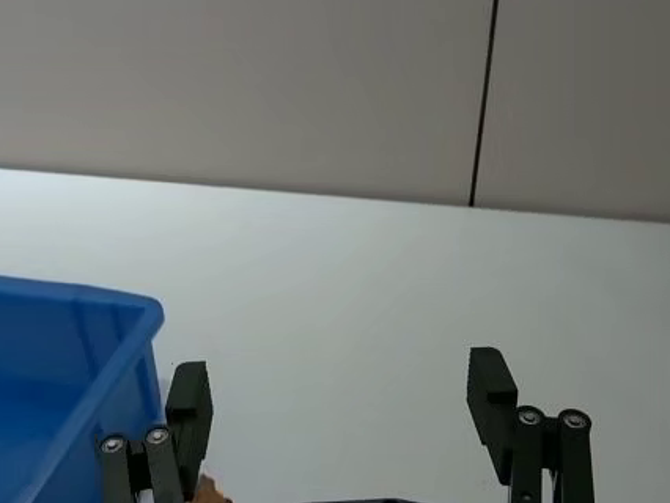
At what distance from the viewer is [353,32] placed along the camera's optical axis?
1.647 feet

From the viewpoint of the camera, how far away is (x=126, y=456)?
0.144m

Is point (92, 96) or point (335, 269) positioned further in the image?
point (92, 96)

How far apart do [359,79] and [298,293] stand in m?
0.195

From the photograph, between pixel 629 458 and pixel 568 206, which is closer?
pixel 629 458

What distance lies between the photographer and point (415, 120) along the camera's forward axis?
535 mm

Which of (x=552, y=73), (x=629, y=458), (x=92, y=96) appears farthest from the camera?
(x=92, y=96)

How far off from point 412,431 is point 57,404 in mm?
207

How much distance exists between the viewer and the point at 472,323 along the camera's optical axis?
0.435 m

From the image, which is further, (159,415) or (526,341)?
(526,341)

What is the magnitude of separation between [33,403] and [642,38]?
0.496m

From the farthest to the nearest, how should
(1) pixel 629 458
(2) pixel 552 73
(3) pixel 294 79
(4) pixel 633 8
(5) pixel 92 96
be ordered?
(5) pixel 92 96 → (3) pixel 294 79 → (2) pixel 552 73 → (4) pixel 633 8 → (1) pixel 629 458

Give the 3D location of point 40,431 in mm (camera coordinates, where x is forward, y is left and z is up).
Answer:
(348, 165, -101)

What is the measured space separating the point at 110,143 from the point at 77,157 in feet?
0.137

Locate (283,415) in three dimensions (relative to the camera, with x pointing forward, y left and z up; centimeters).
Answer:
(36.7, 3.0, -9.6)

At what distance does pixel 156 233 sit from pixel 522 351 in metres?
0.307

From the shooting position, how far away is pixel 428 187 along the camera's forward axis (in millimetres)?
569

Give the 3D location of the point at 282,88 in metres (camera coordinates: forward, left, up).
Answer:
(0.539, 0.047, 0.144)

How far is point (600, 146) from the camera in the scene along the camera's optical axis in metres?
0.522

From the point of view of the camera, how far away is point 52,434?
347 mm

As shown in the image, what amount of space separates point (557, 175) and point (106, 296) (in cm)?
39.0

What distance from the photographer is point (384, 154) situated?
558mm

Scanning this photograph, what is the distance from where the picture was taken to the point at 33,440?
1.124 ft
